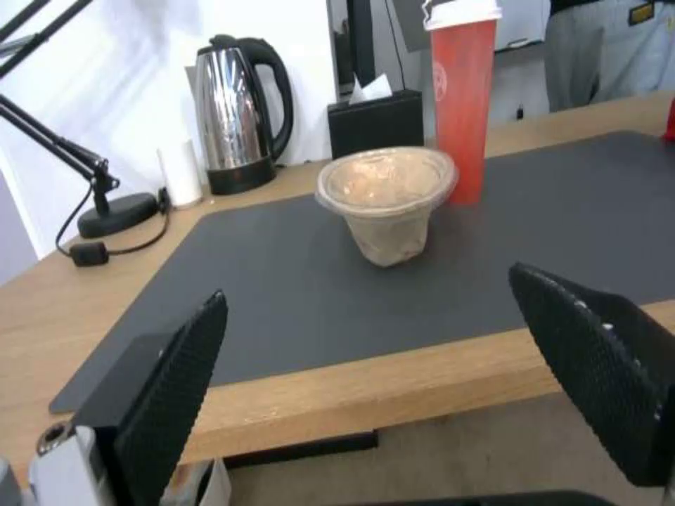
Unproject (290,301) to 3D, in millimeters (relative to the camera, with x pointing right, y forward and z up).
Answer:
(-47, 341, -33)

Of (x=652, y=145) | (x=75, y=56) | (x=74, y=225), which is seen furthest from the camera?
(x=74, y=225)

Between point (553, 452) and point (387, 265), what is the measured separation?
115.2cm

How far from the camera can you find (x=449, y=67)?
0.414m

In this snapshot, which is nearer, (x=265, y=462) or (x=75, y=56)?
(x=75, y=56)

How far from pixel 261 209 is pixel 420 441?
0.959 meters

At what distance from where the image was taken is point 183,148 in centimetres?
67.1

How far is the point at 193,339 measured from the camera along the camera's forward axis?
9.3cm

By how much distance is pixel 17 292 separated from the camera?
0.485m

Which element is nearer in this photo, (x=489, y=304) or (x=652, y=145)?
(x=489, y=304)

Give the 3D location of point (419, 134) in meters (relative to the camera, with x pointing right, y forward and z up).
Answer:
(0.174, 0.739, 0.198)

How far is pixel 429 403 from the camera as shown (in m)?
0.230

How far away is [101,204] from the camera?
2.181ft

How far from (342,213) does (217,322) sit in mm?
217

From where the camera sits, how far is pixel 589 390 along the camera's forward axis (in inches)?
3.42

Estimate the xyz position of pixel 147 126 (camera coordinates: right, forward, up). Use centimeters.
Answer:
(-46.1, 82.6, 23.7)

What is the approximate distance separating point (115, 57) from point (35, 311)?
1.780 ft

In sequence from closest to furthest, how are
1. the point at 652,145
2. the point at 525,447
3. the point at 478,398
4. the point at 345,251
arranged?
the point at 478,398
the point at 345,251
the point at 652,145
the point at 525,447

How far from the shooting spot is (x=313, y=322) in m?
0.308

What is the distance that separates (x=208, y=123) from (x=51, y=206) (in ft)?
1.700

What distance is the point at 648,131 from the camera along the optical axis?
60.9cm

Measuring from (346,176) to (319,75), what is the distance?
426mm
